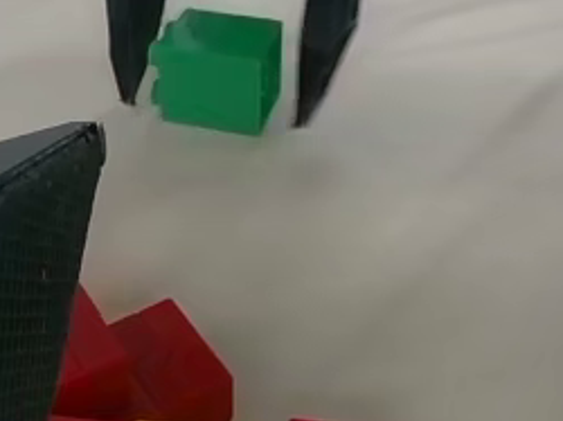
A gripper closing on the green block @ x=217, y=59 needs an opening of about 1.7 inches.
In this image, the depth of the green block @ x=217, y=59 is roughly 11.4 inches.
